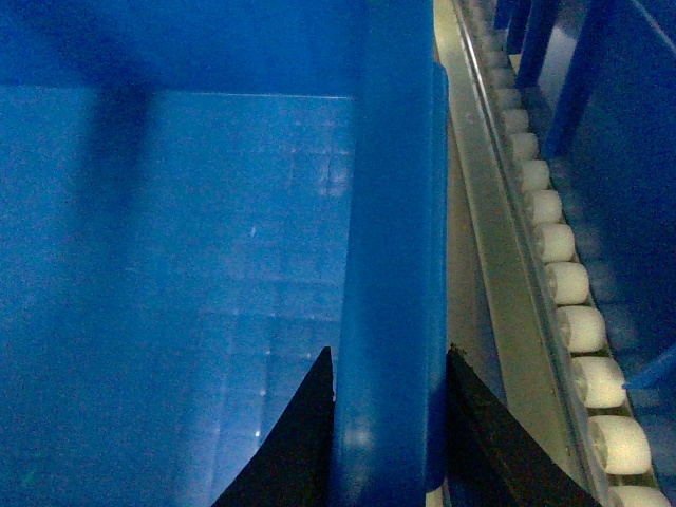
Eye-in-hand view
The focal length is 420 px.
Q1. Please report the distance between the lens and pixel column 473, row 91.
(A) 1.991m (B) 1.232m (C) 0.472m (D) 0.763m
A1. C

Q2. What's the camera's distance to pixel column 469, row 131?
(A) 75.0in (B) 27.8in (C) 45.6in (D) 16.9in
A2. D

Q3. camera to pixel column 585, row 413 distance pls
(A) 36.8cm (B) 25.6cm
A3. B

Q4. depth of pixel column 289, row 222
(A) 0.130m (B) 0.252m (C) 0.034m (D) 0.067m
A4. B

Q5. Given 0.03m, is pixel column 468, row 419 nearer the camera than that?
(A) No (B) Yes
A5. A

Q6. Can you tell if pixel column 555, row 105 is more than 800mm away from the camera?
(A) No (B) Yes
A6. A

